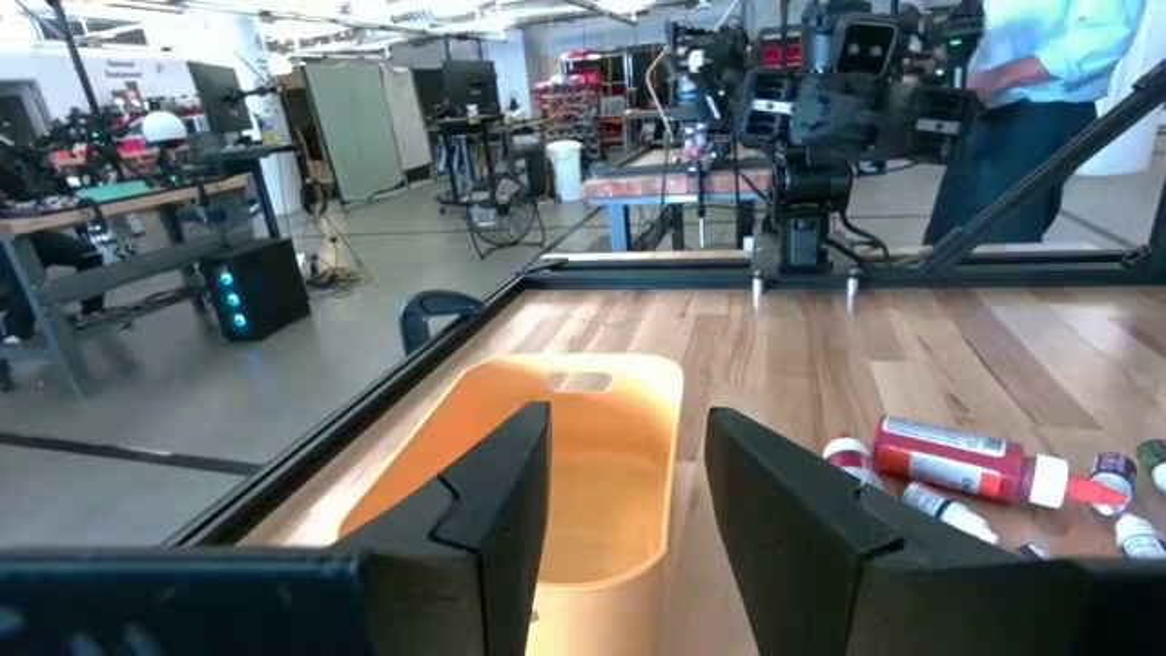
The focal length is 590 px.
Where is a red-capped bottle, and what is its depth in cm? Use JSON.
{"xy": [973, 463], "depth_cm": 33.8}
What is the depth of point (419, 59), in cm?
473.6
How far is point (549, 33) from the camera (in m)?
4.676
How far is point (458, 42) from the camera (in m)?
4.732
